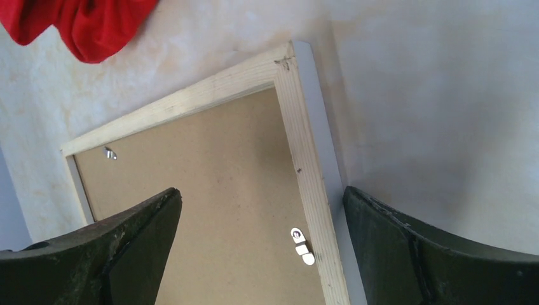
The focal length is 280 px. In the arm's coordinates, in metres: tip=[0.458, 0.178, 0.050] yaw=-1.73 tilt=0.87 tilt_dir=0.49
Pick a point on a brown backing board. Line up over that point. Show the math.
Brown backing board: pixel (216, 154)
Spot straight below the gripper: (283, 182)
Error right in the picture ≈ -0.056 m
Error up in the picture ≈ 0.010 m
Picture right, in the arm's axes = (cos(yaw), sin(yaw)) = (cos(-1.73), sin(-1.73)) = (-0.159, -0.987)
Picture up, in the arm's axes = (-sin(yaw), cos(yaw)) = (0.987, -0.159)
Move = error right × picture right + error up × picture up = -0.056 × (-0.159, -0.987) + 0.010 × (0.987, -0.159) = (0.019, 0.054) m
Goal = tip + move = (0.458, 0.178) + (0.019, 0.054) = (0.477, 0.232) m
Distance to move = √(0.019² + 0.054²) = 0.057 m
Lined up already (within 0.02 m)? 0.057 ≥ 0.02, so no
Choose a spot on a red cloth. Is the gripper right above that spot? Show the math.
Red cloth: pixel (96, 23)
Spot straight below the gripper: (283, 182)
Error right in the picture ≈ -0.138 m
Error up in the picture ≈ 0.100 m
Picture right, in the arm's axes = (cos(yaw), sin(yaw)) = (cos(-1.73), sin(-1.73)) = (-0.159, -0.987)
Picture up, in the arm's axes = (-sin(yaw), cos(yaw)) = (0.987, -0.159)
Move = error right × picture right + error up × picture up = -0.138 × (-0.159, -0.987) + 0.100 × (0.987, -0.159) = (0.121, 0.120) m
Goal = tip + move = (0.458, 0.178) + (0.121, 0.120) = (0.579, 0.298) m
Distance to move = √(0.121² + 0.120²) = 0.170 m
Lined up (within 0.02 m)? 0.170 ≥ 0.02, so no
